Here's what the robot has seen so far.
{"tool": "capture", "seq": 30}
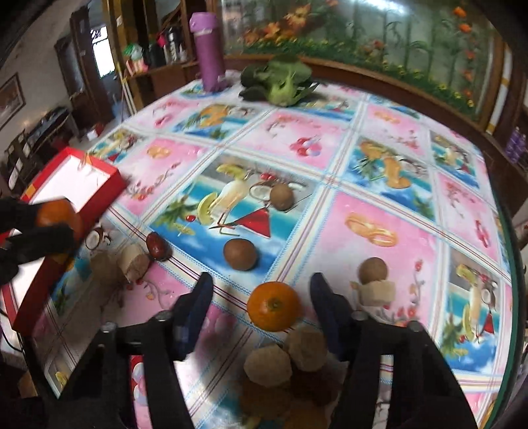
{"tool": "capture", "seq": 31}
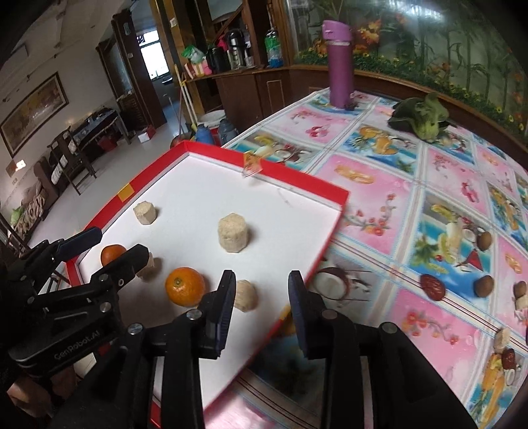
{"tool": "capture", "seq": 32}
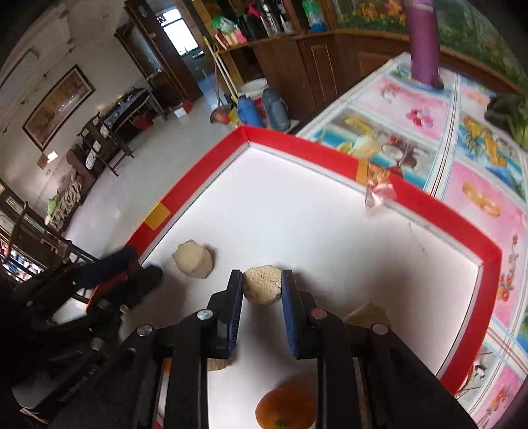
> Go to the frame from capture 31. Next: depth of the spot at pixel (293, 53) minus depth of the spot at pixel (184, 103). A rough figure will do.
-28 inches
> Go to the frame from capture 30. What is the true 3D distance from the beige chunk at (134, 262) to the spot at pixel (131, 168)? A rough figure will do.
7 inches
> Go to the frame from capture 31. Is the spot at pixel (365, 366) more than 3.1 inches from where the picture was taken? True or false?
true
